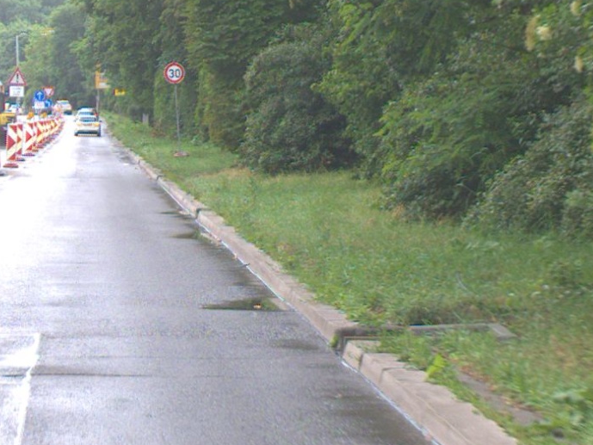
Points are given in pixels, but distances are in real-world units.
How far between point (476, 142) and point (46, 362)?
44.3 feet

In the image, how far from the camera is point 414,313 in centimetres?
2043

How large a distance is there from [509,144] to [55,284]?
7.37 metres

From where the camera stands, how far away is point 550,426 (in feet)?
45.1

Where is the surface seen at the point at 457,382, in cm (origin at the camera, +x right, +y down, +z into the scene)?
(83, 83, 1548)

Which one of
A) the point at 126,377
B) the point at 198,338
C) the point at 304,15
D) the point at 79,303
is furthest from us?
the point at 304,15

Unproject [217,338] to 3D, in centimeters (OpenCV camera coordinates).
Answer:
(-54, 79, 2023)

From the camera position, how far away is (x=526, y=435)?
13.2 meters

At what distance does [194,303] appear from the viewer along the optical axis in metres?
23.3

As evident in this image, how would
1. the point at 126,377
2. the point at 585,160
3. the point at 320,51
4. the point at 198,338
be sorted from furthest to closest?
the point at 320,51 > the point at 585,160 > the point at 198,338 > the point at 126,377

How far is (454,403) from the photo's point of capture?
1468cm

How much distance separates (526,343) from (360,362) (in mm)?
1027

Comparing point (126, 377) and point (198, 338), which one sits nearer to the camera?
point (126, 377)

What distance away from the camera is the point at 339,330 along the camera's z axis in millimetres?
20612

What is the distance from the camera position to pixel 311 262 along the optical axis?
26.6 meters

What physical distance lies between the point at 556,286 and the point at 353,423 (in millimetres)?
6066

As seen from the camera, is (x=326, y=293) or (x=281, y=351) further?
(x=326, y=293)

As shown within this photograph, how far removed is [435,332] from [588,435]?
631 centimetres

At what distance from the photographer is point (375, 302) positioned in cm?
2059

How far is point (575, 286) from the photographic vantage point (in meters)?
20.5

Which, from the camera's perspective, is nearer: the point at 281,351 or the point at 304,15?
the point at 281,351

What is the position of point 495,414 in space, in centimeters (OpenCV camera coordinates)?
(94, 90, 1409)

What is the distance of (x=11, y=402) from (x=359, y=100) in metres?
42.4
